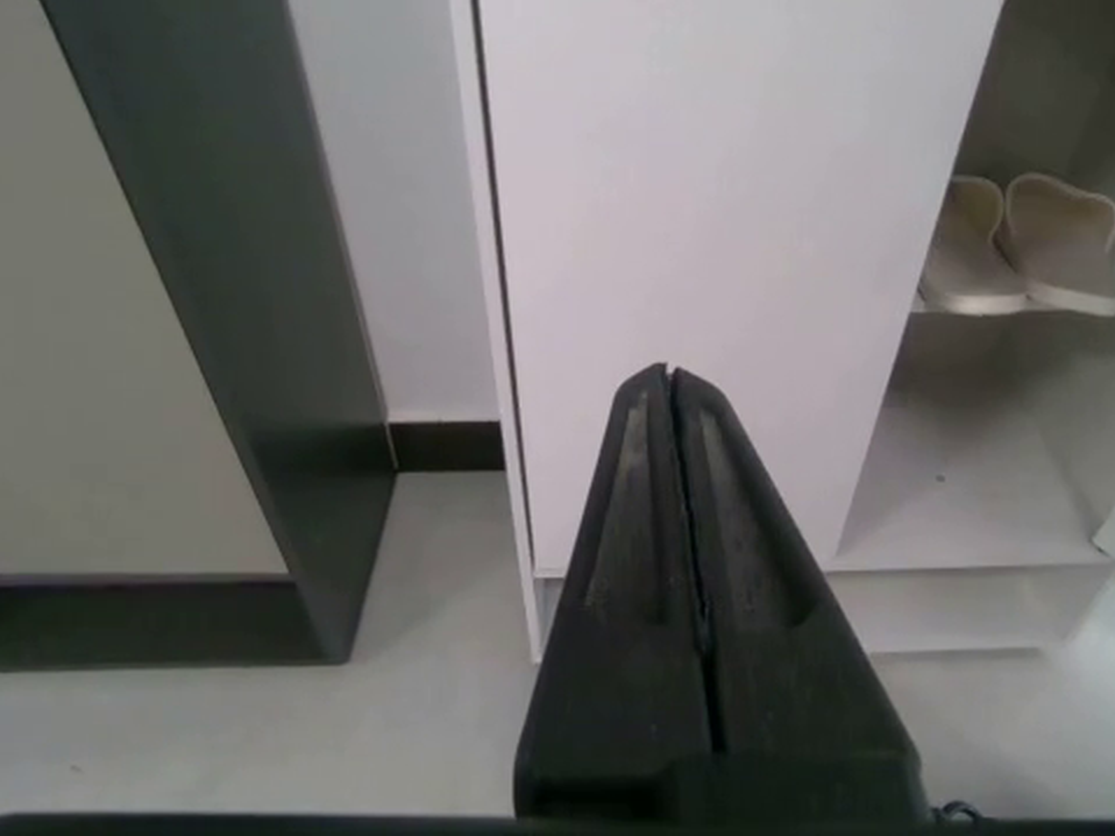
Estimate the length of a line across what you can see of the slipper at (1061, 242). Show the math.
Real size ≈ 7.3 cm
Edges: (1002, 234), (1108, 250)
Size in the image = √((1108 − 1002)² + (250 − 234)²) = 107 px
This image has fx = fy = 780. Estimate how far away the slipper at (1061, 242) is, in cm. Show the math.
Depth = focal length × real size ÷ size in the image = 780 × 7.3 ÷ 107 = 53.2 cm
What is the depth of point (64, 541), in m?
0.588
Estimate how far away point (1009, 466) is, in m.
0.696
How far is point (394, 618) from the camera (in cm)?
75.5
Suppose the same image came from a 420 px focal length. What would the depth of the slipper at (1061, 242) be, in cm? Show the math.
Depth = focal length × real size ÷ size in the image = 420 × 7.3 ÷ 107 = 28.7 cm
